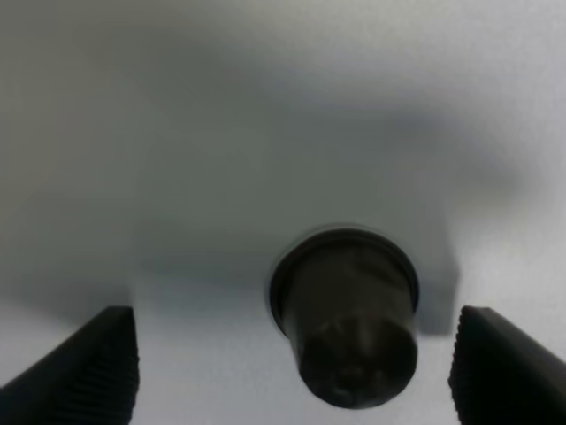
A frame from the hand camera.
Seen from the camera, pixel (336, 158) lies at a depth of 0.124 metres.
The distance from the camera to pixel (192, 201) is 0.127 metres.
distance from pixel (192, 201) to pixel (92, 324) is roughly 0.036 metres
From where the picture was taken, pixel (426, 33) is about 0.116 metres away.
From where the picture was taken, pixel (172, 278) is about 0.133 metres away.
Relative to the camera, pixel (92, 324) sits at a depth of 0.106 metres.
